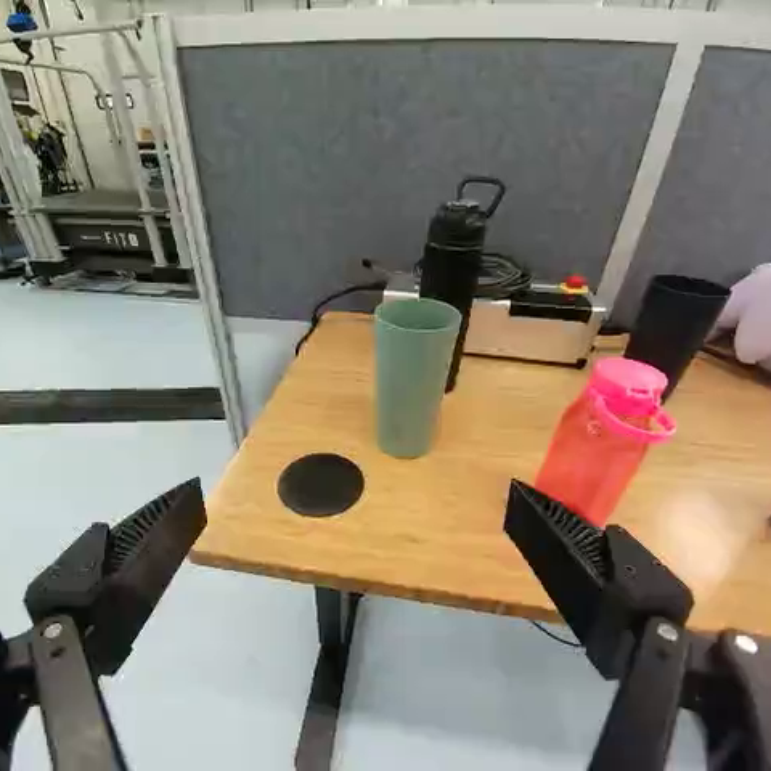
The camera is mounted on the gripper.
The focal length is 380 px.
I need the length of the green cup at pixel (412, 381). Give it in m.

~0.180 meters

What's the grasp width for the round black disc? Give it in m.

~0.092 meters

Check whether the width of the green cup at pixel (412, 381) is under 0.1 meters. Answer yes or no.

yes

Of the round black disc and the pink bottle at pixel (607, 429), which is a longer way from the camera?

the round black disc

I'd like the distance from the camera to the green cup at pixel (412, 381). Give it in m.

~0.390 meters

